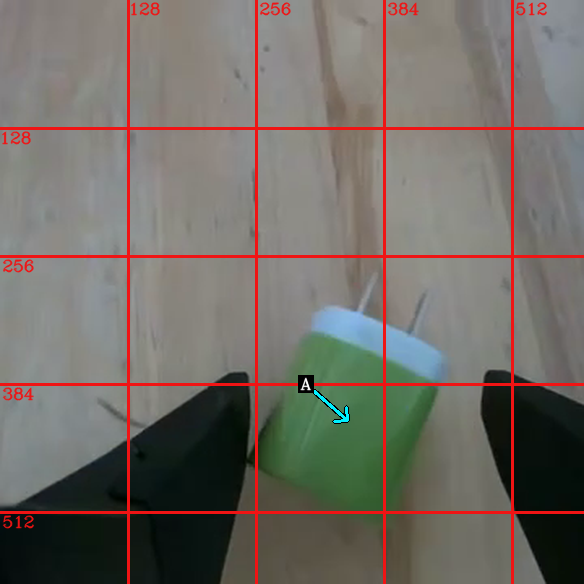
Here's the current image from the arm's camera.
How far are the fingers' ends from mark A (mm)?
18 mm away.
